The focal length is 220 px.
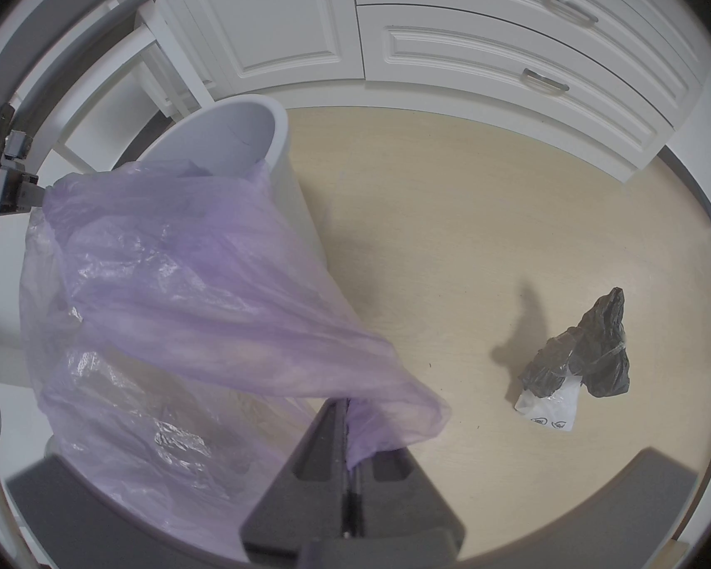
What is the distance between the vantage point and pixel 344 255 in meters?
0.352

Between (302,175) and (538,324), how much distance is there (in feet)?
1.700

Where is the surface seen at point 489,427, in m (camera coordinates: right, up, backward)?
(0.195, -0.203, -0.248)

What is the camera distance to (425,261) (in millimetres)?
334

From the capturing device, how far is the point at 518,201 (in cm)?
35.1

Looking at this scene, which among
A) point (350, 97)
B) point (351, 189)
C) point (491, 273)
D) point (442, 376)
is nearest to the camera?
point (442, 376)

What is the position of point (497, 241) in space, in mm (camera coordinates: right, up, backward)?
(244, 73, -331)

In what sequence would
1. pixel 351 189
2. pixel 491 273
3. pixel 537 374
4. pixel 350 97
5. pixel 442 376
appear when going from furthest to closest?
pixel 350 97
pixel 351 189
pixel 491 273
pixel 442 376
pixel 537 374

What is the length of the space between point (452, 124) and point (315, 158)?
1.132ft

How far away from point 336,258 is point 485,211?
0.283 meters

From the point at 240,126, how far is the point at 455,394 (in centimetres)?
42.7

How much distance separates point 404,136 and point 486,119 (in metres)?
0.227

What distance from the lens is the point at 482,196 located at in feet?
1.185

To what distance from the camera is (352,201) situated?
0.384 m

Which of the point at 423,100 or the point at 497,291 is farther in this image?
the point at 423,100

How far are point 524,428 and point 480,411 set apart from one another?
8.6 centimetres

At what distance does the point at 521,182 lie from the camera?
1.195 feet

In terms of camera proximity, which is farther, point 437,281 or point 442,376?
point 437,281

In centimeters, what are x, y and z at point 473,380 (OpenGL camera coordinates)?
(16.9, -13.6, -27.2)

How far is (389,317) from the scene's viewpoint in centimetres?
31.4

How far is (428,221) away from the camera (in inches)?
13.99

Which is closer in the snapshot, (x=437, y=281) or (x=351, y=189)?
(x=437, y=281)

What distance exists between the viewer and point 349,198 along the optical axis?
0.388m
